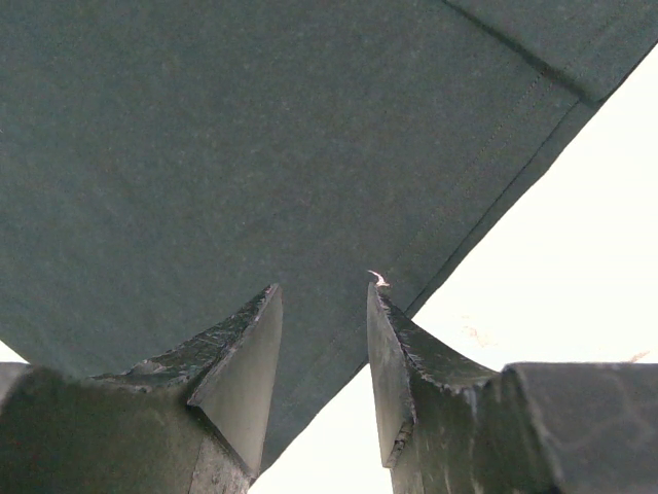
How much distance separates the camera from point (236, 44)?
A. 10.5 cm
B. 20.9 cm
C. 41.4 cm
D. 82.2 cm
B.
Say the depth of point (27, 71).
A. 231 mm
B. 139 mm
A.
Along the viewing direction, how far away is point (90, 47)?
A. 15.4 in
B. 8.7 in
B.
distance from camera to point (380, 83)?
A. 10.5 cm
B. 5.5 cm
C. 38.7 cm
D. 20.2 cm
D.
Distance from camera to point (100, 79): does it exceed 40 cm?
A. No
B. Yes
A.
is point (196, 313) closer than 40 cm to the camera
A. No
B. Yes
B.
